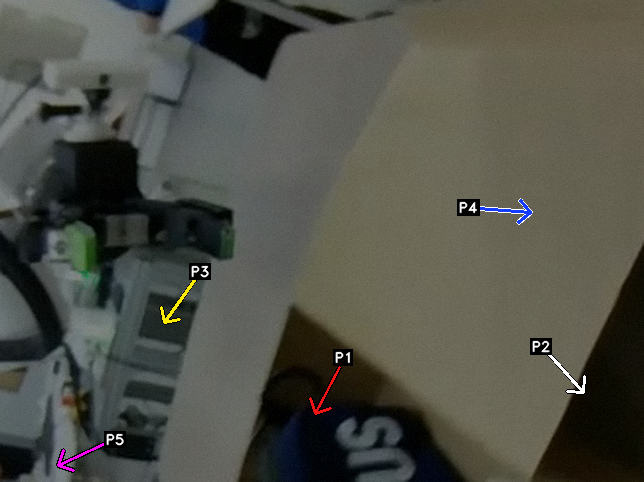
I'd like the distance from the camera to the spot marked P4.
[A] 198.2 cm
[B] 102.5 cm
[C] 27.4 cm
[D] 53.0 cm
[C]
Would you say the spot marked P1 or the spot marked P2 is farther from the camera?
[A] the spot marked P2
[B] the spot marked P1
[B]
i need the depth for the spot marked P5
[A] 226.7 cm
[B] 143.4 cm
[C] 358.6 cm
[A]
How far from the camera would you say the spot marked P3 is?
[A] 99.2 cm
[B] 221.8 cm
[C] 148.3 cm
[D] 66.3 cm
[B]
